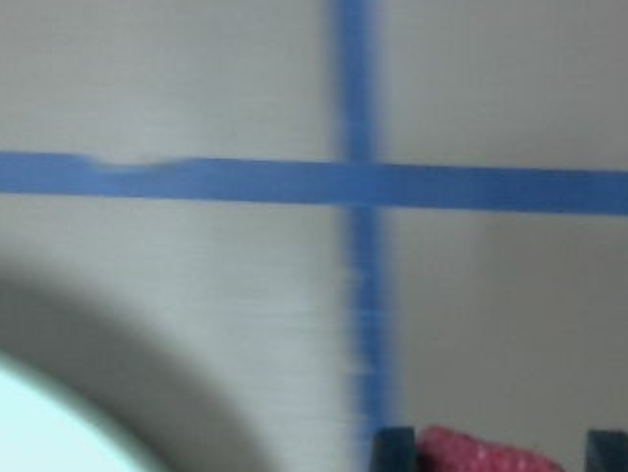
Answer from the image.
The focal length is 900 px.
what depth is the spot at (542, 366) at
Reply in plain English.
About 18.1 centimeters.
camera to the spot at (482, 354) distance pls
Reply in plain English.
It's 18.4 centimeters away.
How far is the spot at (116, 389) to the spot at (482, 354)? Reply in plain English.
It's about 8.0 centimeters.
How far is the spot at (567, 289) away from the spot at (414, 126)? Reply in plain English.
Estimated: 4.5 centimeters.
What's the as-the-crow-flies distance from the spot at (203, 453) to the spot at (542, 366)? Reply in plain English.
I get 7.7 centimeters.
